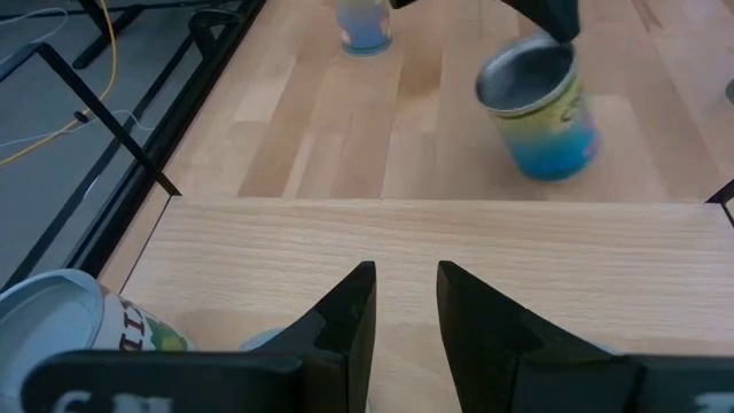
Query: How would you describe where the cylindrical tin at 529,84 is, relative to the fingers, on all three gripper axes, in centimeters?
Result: right by 9.9cm / up by 5.0cm / forward by 17.4cm
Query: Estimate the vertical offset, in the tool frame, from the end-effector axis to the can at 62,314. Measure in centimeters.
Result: down by 4.7cm
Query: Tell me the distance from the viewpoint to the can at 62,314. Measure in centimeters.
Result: 16.8cm
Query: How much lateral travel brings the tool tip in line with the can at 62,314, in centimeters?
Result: left by 15.1cm
